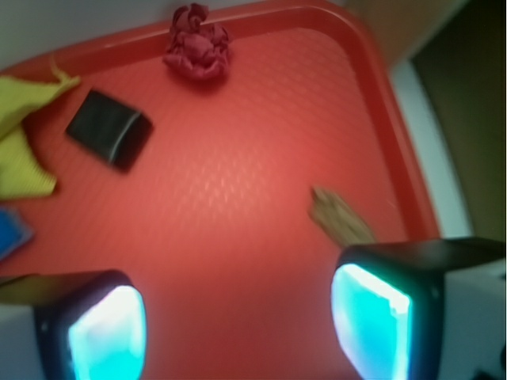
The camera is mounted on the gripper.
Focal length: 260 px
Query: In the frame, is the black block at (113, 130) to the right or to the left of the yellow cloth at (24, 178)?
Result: Right.
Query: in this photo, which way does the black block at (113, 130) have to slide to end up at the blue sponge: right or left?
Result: Left.
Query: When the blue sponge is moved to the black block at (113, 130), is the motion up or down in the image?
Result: Up.
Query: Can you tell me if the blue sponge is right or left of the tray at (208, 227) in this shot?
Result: Left.
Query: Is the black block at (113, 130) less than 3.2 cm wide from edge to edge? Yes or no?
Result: No.
